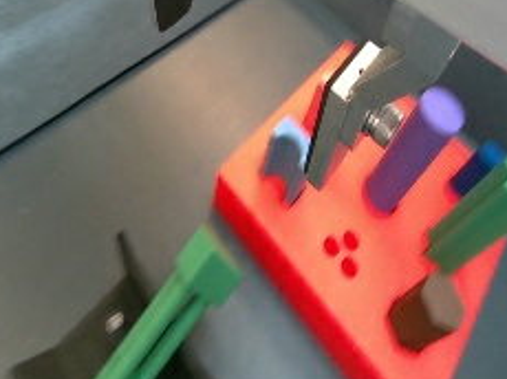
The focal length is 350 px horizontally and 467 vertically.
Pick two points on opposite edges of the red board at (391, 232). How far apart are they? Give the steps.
Physical size ≈ 19.0 cm
Edge pixels: (295, 307), (448, 188)
Size in the image = sqrt((448 - 295)^2 + (307 - 188)^2) = 194 px
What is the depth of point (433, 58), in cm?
8.7
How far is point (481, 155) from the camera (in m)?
0.32
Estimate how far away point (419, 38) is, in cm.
8.7
